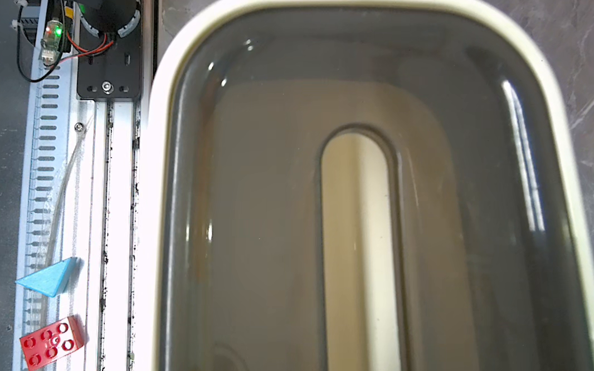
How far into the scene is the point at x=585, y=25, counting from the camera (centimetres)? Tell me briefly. The depth of the point at x=585, y=25 is 56.4 cm.
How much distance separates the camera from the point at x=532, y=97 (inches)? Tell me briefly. The estimated depth of the point at x=532, y=97 from the camera is 4.7 in.
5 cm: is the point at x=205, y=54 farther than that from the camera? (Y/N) Y.
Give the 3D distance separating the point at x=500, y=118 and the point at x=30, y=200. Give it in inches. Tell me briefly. The distance from the point at x=500, y=118 to the point at x=30, y=200 is 16.1 in.
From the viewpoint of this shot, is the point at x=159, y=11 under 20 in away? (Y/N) Y.
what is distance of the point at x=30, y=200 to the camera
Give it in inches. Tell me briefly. Along the camera's viewing axis, the point at x=30, y=200 is 13.8 in out.
